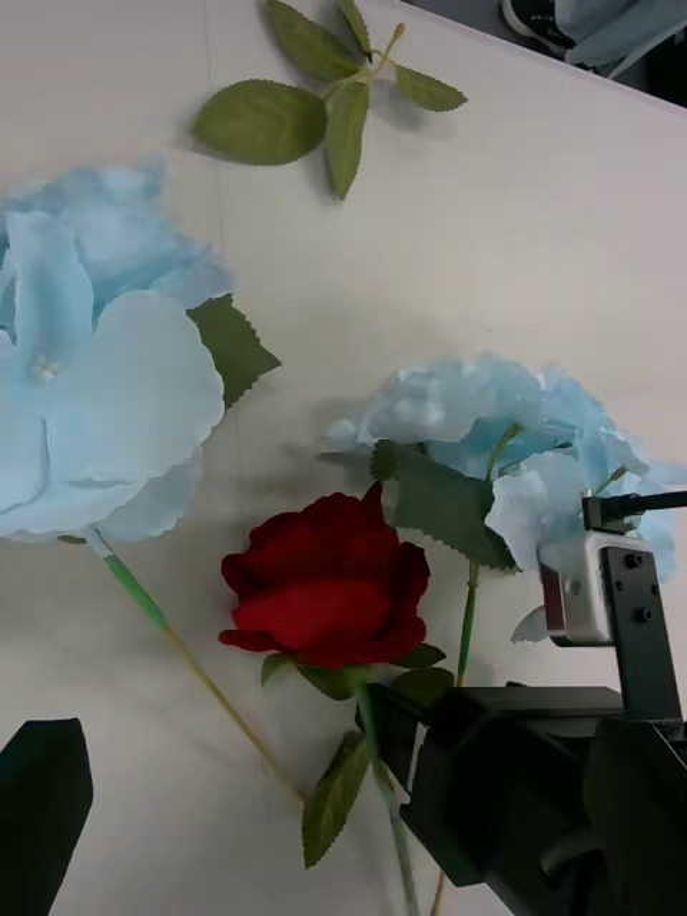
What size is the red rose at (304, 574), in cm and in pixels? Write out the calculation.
Physical span ≈ 9.1 cm
Edge pixels: (222, 571), (426, 579)
Apparent span = √((426 − 222)² + (579 − 571)²) = 204 px
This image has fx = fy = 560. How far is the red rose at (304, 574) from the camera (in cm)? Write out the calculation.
Distance = focal length × physical span / apparent span = 560 × 9.1 / 204 = 25.0 cm
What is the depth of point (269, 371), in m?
0.275
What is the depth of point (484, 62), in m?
0.355
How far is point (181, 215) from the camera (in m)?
0.260
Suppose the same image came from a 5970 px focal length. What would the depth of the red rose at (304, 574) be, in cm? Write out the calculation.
Distance = focal length × physical span / apparent span = 5970 × 9.1 / 204 = 266.3 cm
